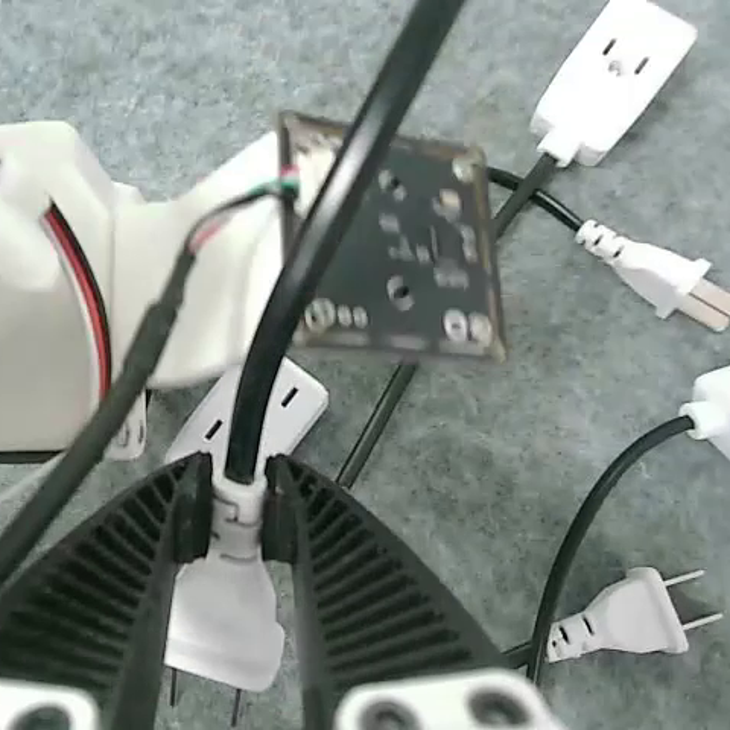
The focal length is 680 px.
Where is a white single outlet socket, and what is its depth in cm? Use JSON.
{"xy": [610, 60], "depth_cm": 22.1}
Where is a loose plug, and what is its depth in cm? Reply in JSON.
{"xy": [653, 279], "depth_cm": 21.3}
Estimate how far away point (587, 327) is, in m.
0.227
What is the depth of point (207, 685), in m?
0.207
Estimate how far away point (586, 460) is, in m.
0.217
